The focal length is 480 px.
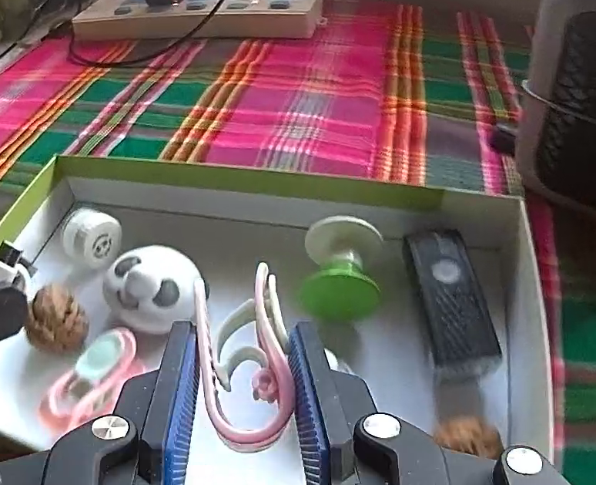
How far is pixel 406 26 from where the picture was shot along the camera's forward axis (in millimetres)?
408

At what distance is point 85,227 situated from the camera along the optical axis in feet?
0.662

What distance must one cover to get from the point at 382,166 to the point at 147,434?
0.717ft

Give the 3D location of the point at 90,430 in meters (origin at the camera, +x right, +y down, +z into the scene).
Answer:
(-0.036, 0.034, 0.074)

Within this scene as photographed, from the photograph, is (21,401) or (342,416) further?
(21,401)

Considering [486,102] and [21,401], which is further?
[486,102]

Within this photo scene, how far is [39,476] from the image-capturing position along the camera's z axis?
0.066 meters

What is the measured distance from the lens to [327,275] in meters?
0.175

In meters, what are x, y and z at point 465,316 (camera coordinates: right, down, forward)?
(0.064, 0.028, 0.171)

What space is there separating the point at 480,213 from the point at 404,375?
0.257 ft

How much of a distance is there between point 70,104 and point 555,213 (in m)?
0.352

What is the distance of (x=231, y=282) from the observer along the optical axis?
0.697 ft

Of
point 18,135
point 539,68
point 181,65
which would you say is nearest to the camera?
point 539,68

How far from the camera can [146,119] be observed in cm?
30.9

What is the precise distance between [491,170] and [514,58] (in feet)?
0.570

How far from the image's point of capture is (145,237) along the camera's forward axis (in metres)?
0.232

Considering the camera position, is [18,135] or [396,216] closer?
[396,216]

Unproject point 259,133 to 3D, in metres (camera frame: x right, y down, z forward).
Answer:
(-0.024, -0.068, 0.290)

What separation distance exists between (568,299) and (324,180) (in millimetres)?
131

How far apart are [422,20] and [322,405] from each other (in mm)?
431

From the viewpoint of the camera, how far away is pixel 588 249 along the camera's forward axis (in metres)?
0.218

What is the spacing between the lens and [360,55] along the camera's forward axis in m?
0.363

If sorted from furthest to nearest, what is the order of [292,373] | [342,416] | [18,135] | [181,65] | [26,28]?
1. [26,28]
2. [181,65]
3. [18,135]
4. [292,373]
5. [342,416]
